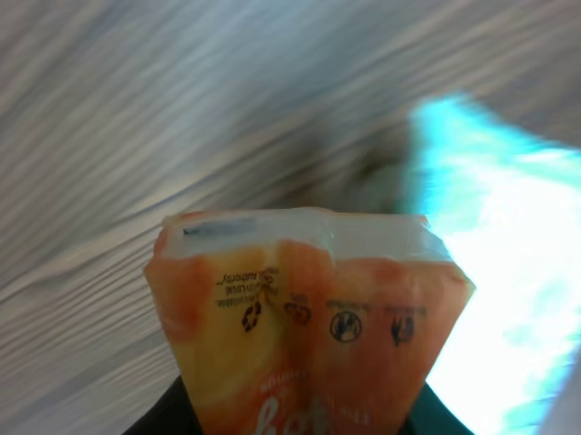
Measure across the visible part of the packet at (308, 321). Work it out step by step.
Real size ≈ 4.6 cm
Edges: (161, 321), (454, 321)
Size in the image = 454 − 161 = 293 px
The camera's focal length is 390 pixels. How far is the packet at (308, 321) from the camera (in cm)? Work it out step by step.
Depth = focal length × real size ÷ size in the image = 390 × 4.6 ÷ 293 = 6.1 cm
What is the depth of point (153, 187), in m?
0.226
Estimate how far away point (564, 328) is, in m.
0.258
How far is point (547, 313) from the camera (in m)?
0.250
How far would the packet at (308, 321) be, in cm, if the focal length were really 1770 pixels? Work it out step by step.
Depth = focal length × real size ÷ size in the image = 1770 × 4.6 ÷ 293 = 27.8 cm
